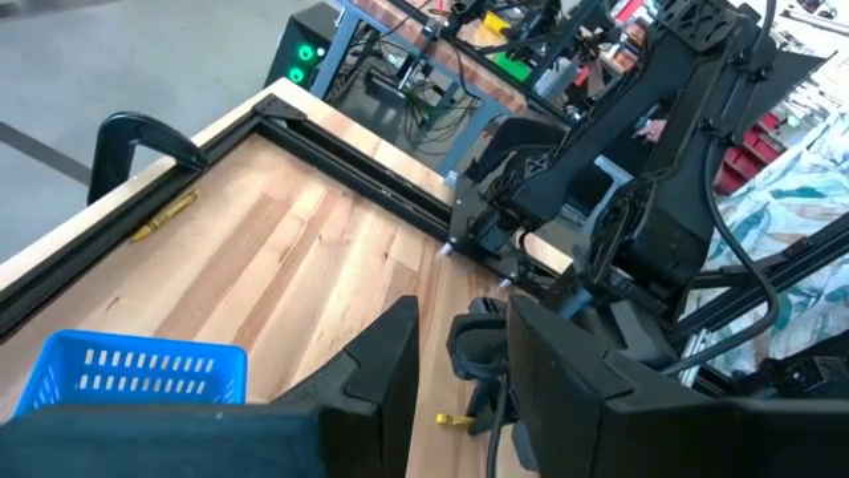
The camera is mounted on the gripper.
What's the along-axis gap between the gripper tips and the yellow crayon located at (190, 198)? In centimeters, please.
33.2 centimetres ahead.
To have my jaws aim straight at the basket located at (98, 367), which way in my camera view: up or down?
Go down.
What lateral offset do the fingertips have to make up to be aligned with the basket located at (98, 367)? In centimeters, please.
My estimate is 22.4 centimetres left.
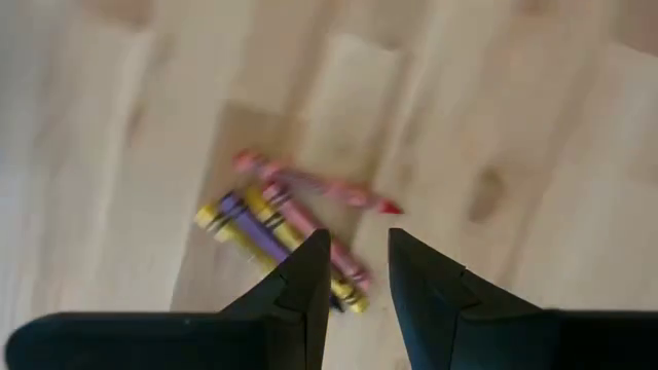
What's the along-axis gap between the gripper tips and the red crayon located at (250, 160)? In centimeters, please.
7.4 centimetres ahead.
What lateral offset do the fingertips have to make up to be aligned with the pink crayon located at (298, 216)? In centimeters, please.
My estimate is 2.8 centimetres left.
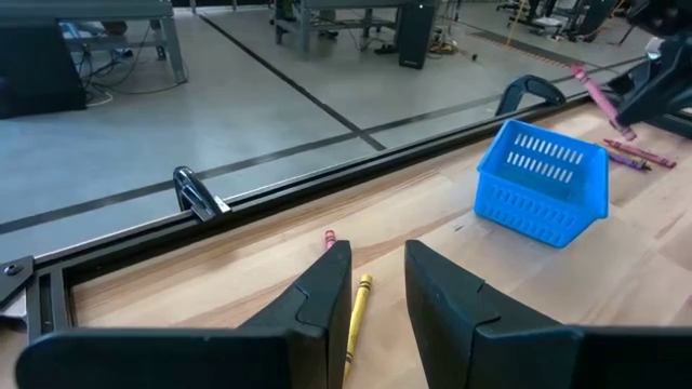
What's the along-axis gap between the gripper tips and the yellow crayon? In centimeters, please.
14.6 centimetres ahead.
What lateral offset do the fingertips have to make up to be aligned with the basket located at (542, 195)? In centimeters, please.
My estimate is 16.2 centimetres right.
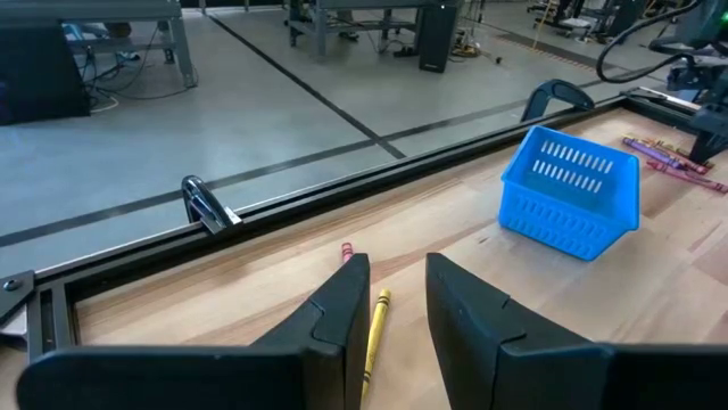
What's the along-axis gap between the gripper tips and the basket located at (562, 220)? In centimeters, please.
20.5 centimetres ahead.
What lateral offset do the fingertips have to make up to be aligned with the basket? In centimeters, please.
My estimate is 16.2 centimetres right.
